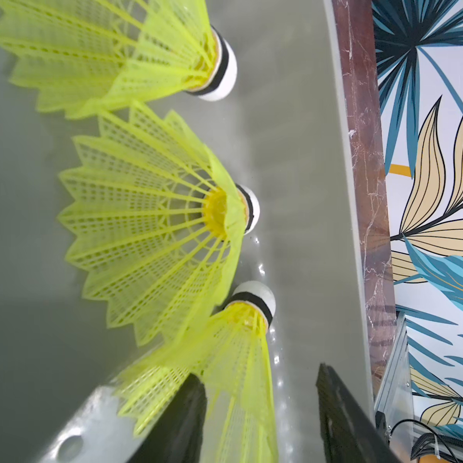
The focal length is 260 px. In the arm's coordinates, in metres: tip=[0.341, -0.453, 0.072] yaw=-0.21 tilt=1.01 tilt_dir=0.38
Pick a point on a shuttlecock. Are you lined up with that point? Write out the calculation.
Shuttlecock: pixel (58, 32)
Where the gripper would land if lowered vertically: (182, 345)
Offset right in the image ~ -0.051 m
Offset up in the image ~ 0.109 m
Image right, in the arm's axes = (cos(yaw), sin(yaw)) = (cos(-0.21), sin(-0.21)) = (0.978, -0.208)
Image up, in the arm's axes = (-sin(yaw), cos(yaw)) = (0.208, 0.978)
Move = offset right * image right + offset up * image up = -0.051 * (0.978, -0.208) + 0.109 * (0.208, 0.978) = (-0.027, 0.117) m
Target = tip + move = (0.341, -0.453) + (-0.027, 0.117) = (0.314, -0.336) m
Length of the move = sqrt((-0.027)**2 + 0.117**2) = 0.120 m
Lined up (within 0.02 m)? 0.120 >= 0.02, so no
